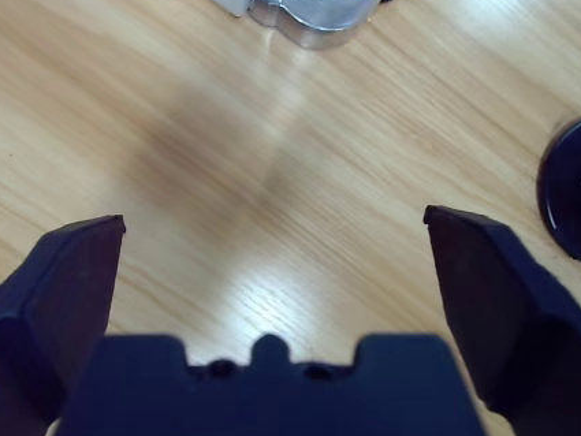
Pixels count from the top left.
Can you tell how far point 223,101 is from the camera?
~26.6 centimeters.

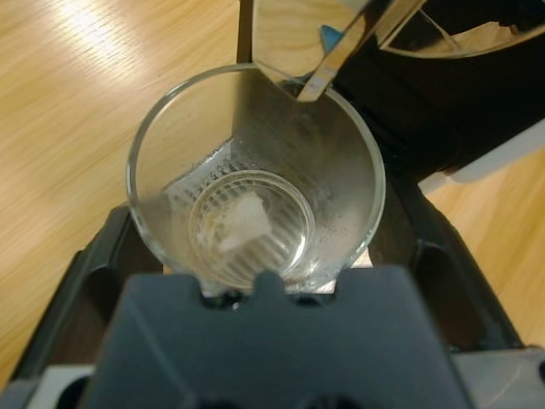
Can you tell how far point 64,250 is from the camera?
~16.8 centimeters.

